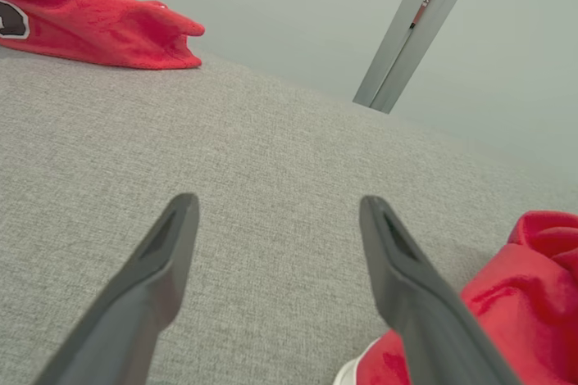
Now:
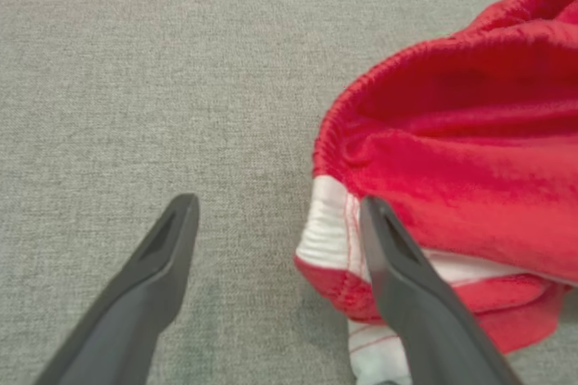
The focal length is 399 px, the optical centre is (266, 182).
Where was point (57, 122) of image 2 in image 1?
[63, 228]
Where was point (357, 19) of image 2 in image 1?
[343, 201]
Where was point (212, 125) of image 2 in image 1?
[196, 269]
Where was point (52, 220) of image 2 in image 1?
[27, 323]
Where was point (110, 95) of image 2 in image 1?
[117, 215]
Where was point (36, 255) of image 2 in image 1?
[0, 355]
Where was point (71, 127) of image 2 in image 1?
[74, 236]
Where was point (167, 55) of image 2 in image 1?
[177, 191]
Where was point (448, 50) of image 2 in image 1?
hidden
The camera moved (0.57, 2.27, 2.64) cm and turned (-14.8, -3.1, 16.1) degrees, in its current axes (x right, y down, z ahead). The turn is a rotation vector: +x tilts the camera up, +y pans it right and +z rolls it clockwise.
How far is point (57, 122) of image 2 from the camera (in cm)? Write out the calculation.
In image 1: (63, 228)
Lens distortion: small
With the camera's turn undone = (63, 228) rotated by (14.8, 3.1, -16.1) degrees = (97, 176)
Parallax in y = 176 − 122 = 54 px
Pixels from centre = 176 − 182 = -6 px
Depth = (focal length × move down − pixels from centre × move ahead) / parallax = (399 × 2.27 − (-6) × 2.64) / 54 = (905.73 − (-15.84)) / 54 = 921.57 / 54 = 17.1 cm
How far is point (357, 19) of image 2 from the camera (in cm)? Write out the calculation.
In image 1: (343, 201)
Lens distortion: small
With the camera's turn undone = (343, 201) rotated by (14.8, 3.1, -16.1) degrees = (356, 71)
Parallax in y = 71 − 19 = 52 px
Pixels from centre = 71 − 182 = -111 px
Depth = (focal length × move down − pixels from centre × move ahead) / parallax = (399 × 2.27 − (-111) × 2.64) / 52 = (905.73 − (-293.04)) / 52 = 1198.77 / 52 = 23.1 cm
